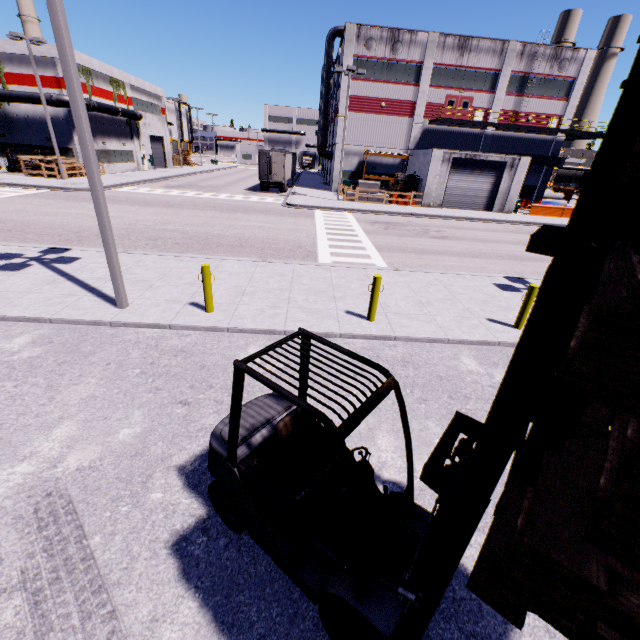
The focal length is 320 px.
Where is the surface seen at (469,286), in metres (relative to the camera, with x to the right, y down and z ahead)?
(5.18, -1.16, 11.08)

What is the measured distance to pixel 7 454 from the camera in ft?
13.8

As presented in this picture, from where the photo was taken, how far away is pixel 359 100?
3312 cm

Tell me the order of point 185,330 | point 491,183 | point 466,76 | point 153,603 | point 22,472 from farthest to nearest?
point 466,76
point 491,183
point 185,330
point 22,472
point 153,603

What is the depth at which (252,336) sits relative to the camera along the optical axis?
7312 mm

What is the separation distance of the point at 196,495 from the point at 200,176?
49.6 m

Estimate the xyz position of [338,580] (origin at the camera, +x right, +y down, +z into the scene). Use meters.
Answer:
(0.15, 2.13, 2.62)

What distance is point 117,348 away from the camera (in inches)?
256

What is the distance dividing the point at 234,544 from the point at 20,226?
18.3 m

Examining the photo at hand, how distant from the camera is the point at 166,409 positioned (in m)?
5.11

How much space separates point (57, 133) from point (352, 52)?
30956mm

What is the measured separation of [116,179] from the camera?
105ft

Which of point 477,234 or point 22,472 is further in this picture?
point 477,234

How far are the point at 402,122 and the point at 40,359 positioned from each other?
126 ft

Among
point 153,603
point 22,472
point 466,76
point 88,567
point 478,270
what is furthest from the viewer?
point 466,76

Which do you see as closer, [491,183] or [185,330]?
[185,330]

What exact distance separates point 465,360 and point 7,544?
299 inches

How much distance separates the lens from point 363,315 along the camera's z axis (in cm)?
839

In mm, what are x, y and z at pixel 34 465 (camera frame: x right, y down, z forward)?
(-3645, 1858, 4086)

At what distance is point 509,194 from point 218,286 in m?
31.1

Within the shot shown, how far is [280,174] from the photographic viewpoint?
32500mm

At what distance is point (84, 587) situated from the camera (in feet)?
9.91

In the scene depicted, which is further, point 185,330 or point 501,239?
point 501,239
